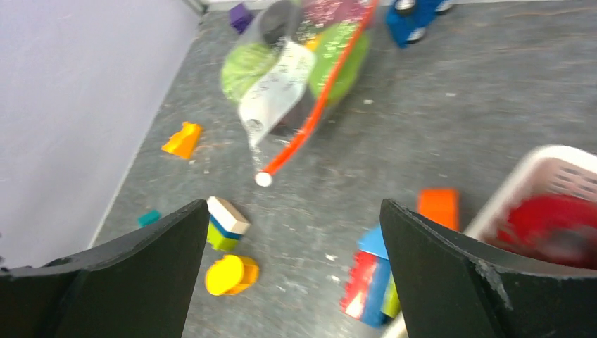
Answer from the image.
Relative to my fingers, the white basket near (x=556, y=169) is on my right.
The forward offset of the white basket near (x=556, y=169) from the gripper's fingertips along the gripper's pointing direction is 2.1 inches.
